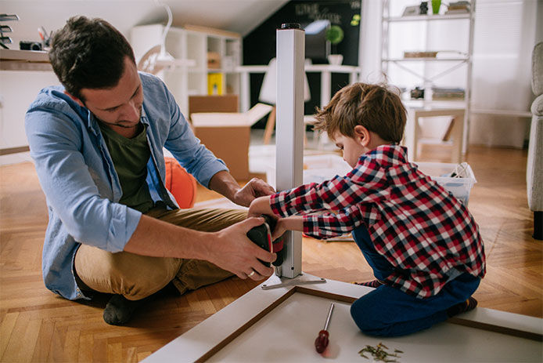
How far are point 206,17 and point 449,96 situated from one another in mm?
2353

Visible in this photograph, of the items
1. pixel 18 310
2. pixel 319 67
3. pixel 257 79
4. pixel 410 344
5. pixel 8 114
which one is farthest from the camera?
pixel 257 79

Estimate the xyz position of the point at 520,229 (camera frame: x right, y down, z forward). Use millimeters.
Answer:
(953, 183, 1814)

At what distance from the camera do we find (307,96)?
4172 millimetres

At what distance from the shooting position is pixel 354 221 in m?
1.04

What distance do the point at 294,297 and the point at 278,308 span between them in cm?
7

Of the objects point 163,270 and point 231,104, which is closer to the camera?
point 163,270

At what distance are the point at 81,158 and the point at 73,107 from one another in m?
0.15

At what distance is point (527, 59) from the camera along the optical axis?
12.5 ft

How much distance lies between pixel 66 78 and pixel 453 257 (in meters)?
0.85

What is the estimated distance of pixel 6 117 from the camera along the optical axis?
10.4ft

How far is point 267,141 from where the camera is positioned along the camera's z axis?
3.92m

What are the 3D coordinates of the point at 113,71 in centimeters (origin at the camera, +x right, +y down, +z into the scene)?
(-31, -21, 92)

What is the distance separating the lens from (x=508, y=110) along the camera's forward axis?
3.95 meters

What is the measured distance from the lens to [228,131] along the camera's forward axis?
2.59 metres

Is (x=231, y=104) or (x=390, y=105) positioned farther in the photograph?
(x=231, y=104)

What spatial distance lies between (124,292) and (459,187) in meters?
1.08

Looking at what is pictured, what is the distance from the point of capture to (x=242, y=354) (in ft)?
3.03

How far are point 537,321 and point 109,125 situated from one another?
1056mm

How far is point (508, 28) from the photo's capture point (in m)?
3.86

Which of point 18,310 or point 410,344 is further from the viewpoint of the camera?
point 18,310

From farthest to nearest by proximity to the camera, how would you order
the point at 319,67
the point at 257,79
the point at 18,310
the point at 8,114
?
the point at 257,79, the point at 319,67, the point at 8,114, the point at 18,310

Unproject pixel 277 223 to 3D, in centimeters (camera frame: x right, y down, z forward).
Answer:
(1, 9, 108)
